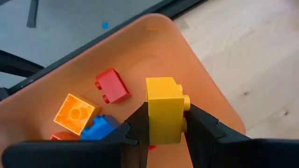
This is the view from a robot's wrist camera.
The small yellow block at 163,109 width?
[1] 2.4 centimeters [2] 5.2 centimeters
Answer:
[1]
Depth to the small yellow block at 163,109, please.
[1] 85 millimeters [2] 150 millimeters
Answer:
[1]
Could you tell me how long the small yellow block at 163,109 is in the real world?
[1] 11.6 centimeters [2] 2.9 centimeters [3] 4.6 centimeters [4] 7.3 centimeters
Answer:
[3]
